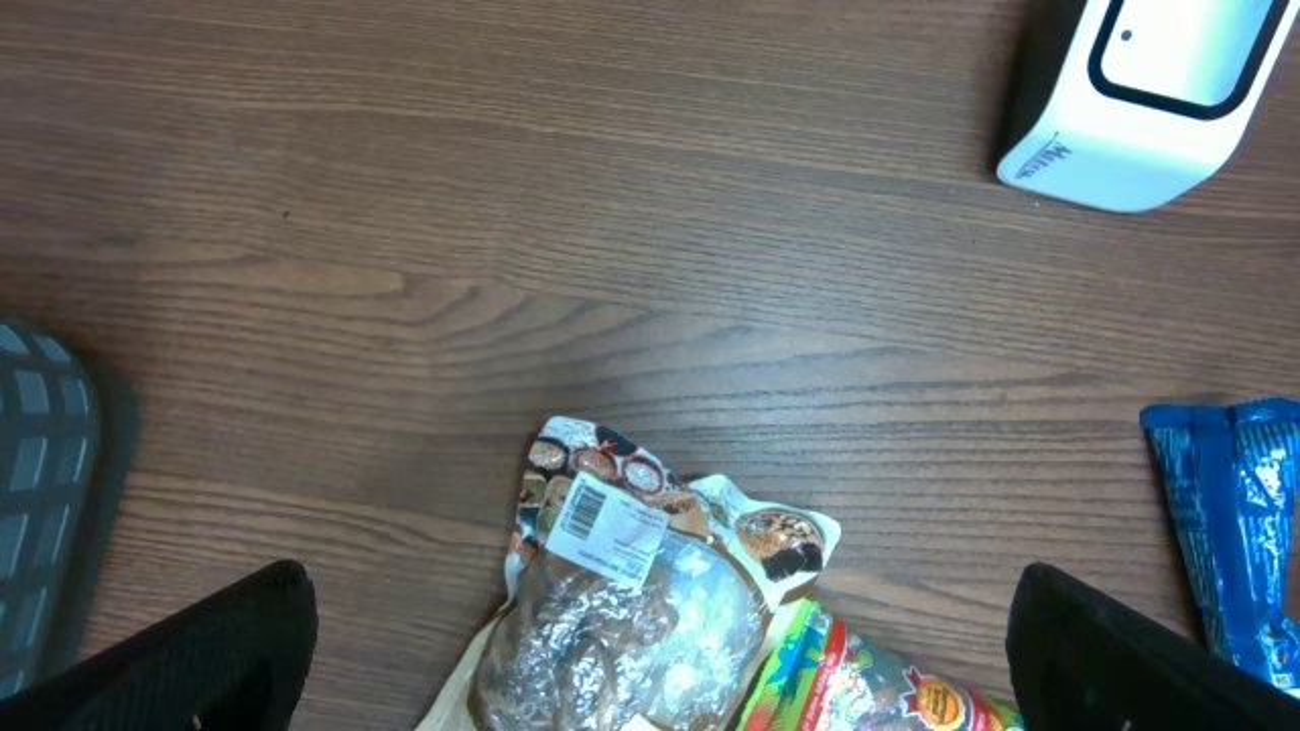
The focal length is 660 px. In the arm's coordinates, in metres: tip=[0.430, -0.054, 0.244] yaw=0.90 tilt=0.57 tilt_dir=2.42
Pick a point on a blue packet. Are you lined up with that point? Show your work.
Blue packet: pixel (1225, 449)
Spot straight below the gripper: (635, 490)
Gap right in the picture ≈ 0.290 m
Gap up in the picture ≈ 0.022 m
Picture right, in the arm's axes = (cos(yaw), sin(yaw)) = (cos(0.90), sin(0.90)) = (0.622, 0.783)
Picture up, in the arm's axes = (-sin(yaw), cos(yaw)) = (-0.783, 0.622)
Move = gap right · picture right + gap up · picture up = 0.290 · (0.622, 0.783) + 0.022 · (-0.783, 0.622) = (0.163, 0.241) m
Goal = tip + move = (0.430, -0.054) + (0.163, 0.241) = (0.593, 0.187) m
Length of the move = √(0.163² + 0.241²) = 0.291 m
Lined up (within 0.02 m)? 0.291 ≥ 0.02, so no
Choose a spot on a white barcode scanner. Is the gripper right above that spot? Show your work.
White barcode scanner: pixel (1144, 70)
Spot straight below the gripper: (635, 490)
Gap right in the picture ≈ 0.228 m
Gap up in the picture ≈ 0.194 m
Picture right, in the arm's axes = (cos(yaw), sin(yaw)) = (cos(0.90), sin(0.90)) = (0.622, 0.783)
Picture up, in the arm's axes = (-sin(yaw), cos(yaw)) = (-0.783, 0.622)
Move = gap right · picture right + gap up · picture up = 0.228 · (0.622, 0.783) + 0.194 · (-0.783, 0.622) = (-0.010, 0.299) m
Goal = tip + move = (0.430, -0.054) + (-0.010, 0.299) = (0.420, 0.245) m
Length of the move = √((-0.010)² + 0.299²) = 0.299 m
Lined up (within 0.02 m)? 0.299 ≥ 0.02, so no
